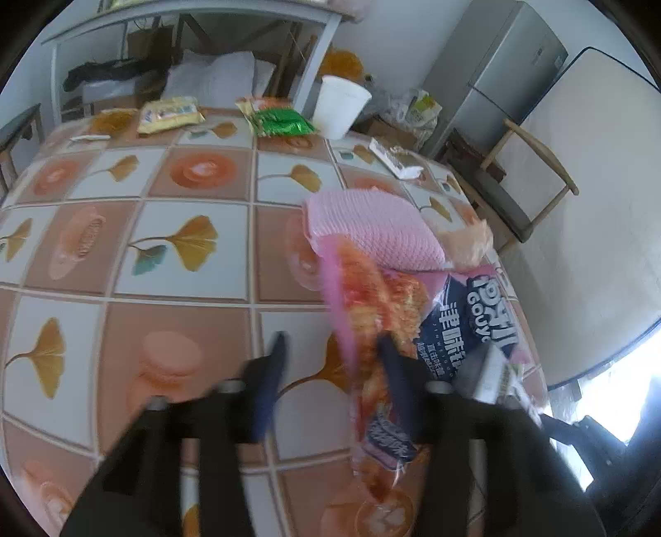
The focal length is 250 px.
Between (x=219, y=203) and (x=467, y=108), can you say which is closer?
(x=219, y=203)

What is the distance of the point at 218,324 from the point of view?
13.7 cm

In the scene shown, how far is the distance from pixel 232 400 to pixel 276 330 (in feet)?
0.259

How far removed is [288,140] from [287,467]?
338 mm

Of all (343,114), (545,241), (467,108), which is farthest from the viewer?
(467,108)

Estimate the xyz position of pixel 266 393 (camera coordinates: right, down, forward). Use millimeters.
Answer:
(-22, 39, 78)

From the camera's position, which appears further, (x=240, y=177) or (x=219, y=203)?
(x=240, y=177)

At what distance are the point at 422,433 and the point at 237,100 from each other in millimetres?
402

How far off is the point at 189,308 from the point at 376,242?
124mm

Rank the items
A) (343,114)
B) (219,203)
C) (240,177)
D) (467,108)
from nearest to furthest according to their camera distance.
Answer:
(219,203) < (240,177) < (343,114) < (467,108)

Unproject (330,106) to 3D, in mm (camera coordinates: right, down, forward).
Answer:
(0, -231, 284)

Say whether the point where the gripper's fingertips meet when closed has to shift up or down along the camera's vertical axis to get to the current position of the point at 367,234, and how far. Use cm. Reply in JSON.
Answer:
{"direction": "up", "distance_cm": 6.3}

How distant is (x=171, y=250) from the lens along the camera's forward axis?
151 millimetres

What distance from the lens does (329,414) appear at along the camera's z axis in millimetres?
129

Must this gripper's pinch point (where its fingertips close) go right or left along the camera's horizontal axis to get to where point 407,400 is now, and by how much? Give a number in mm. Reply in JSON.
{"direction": "right", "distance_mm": 26}

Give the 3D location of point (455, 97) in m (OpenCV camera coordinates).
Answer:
(0.817, -1.190, 1.201)

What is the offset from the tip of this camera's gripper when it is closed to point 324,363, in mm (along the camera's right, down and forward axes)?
(-3, 16, 17)

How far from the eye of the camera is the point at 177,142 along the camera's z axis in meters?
0.221

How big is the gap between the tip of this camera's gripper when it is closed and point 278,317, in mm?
41

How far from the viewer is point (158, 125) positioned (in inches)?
8.32

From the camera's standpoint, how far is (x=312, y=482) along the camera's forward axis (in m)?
0.103

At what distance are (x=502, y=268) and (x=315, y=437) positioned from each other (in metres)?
0.345

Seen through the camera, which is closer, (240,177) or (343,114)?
(240,177)

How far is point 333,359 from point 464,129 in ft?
5.857

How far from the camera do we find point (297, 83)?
3.750 feet

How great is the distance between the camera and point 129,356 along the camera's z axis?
0.341 feet

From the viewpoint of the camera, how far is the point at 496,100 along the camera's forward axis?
42.57 inches
